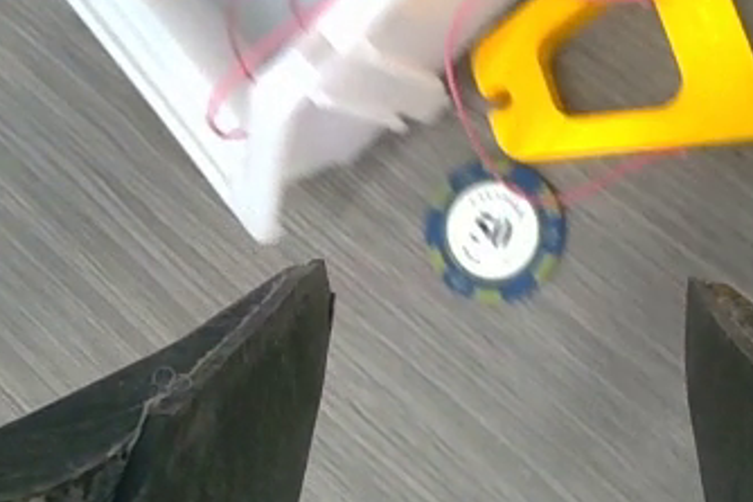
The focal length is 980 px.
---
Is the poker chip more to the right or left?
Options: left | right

right

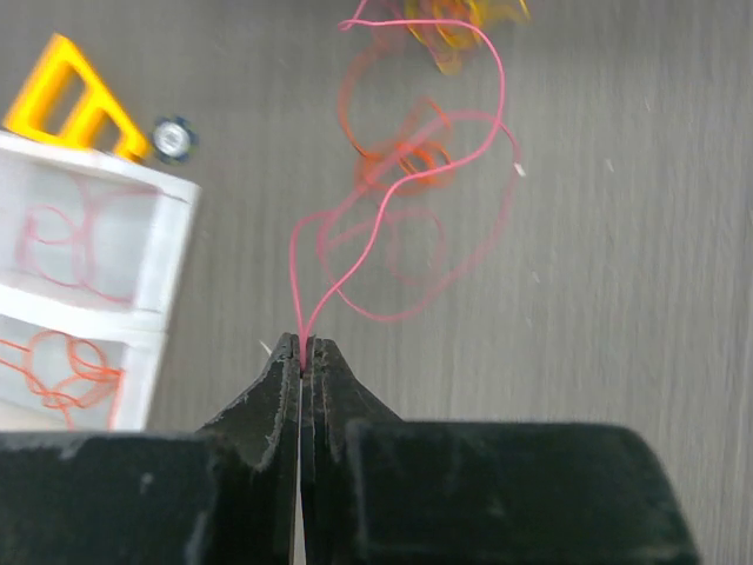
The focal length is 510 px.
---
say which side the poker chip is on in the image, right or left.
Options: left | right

left

